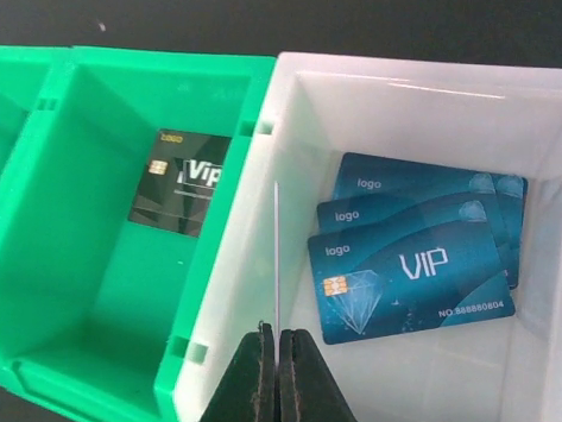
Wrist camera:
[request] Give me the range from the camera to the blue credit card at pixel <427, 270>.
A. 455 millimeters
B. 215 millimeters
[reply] B
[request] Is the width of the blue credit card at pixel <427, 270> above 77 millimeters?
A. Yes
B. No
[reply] B
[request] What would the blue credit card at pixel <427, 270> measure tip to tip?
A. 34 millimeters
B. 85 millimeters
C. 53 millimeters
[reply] B
